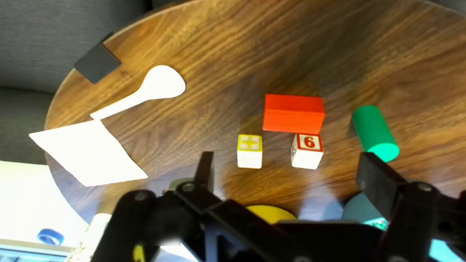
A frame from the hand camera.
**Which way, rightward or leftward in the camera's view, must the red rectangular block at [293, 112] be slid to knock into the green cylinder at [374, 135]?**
rightward

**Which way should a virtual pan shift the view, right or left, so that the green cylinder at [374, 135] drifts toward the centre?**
right

